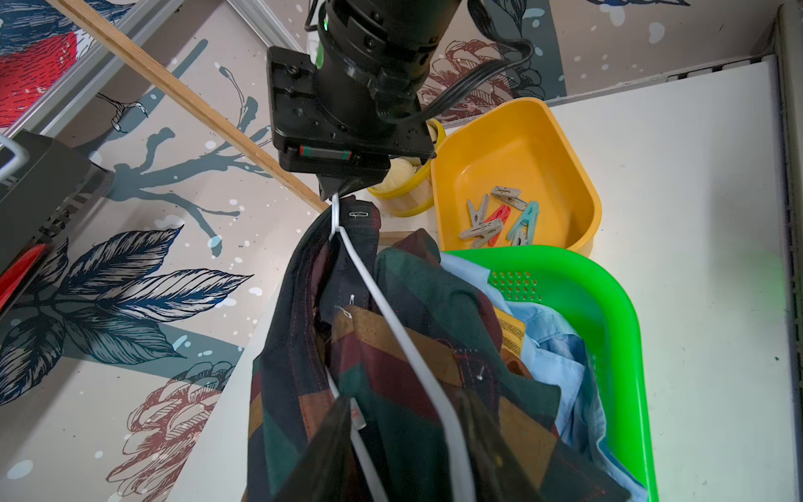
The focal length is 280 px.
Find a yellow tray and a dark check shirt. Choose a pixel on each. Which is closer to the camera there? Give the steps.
Yellow tray: pixel (520, 148), depth: about 42.2 cm
Dark check shirt: pixel (300, 339), depth: about 18.7 cm
Compare the depths: 18.7 < 42.2
Answer: dark check shirt
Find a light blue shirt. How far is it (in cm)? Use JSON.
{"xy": [551, 357], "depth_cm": 23.6}
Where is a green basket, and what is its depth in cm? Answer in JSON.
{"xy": [607, 304], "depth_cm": 19.6}
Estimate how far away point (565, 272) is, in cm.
22.5
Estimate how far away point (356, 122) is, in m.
0.159
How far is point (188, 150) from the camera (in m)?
0.553
